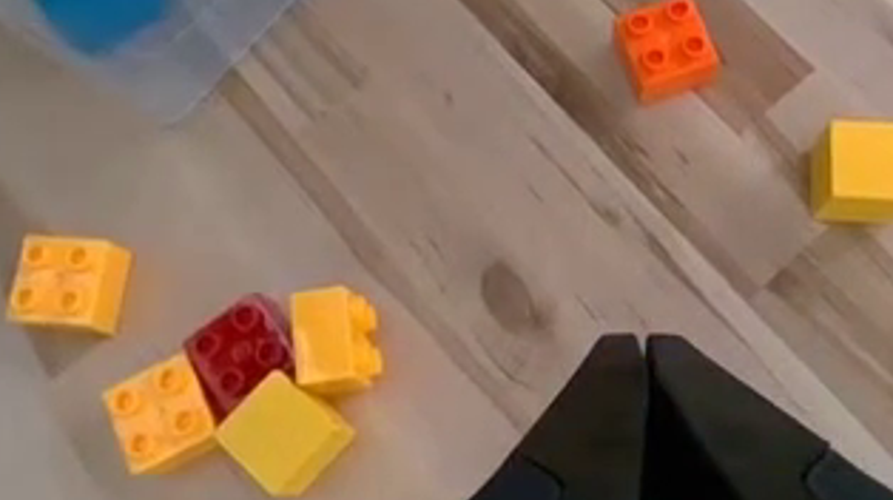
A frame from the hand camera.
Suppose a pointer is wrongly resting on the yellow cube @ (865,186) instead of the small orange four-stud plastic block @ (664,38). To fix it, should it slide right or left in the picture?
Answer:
left
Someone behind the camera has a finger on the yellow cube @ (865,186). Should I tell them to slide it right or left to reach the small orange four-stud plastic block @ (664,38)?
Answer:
left
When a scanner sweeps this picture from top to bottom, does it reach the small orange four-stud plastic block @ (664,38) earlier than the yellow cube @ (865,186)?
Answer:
yes
